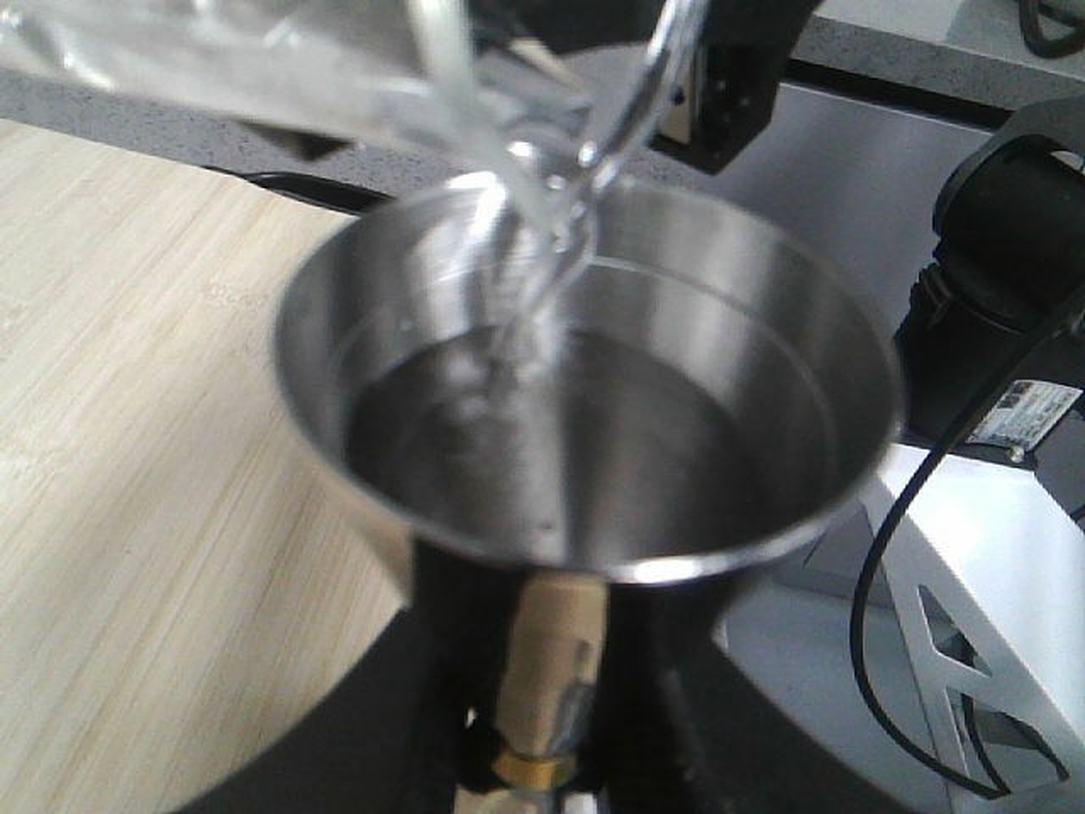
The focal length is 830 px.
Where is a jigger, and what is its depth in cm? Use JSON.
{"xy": [567, 524], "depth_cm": 11.8}
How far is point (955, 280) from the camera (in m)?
0.409
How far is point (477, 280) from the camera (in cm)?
11.4
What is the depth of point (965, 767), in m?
0.434
